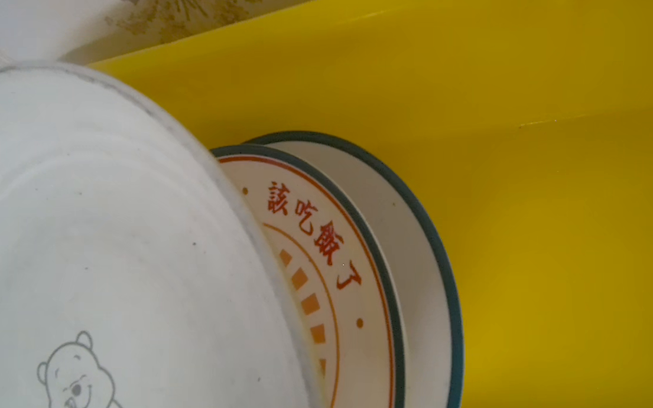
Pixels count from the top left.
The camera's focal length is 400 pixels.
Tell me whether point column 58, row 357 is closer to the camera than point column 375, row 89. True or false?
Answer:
true
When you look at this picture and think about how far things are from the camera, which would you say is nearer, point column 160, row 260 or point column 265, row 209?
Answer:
point column 160, row 260
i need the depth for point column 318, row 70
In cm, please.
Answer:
16.3 cm
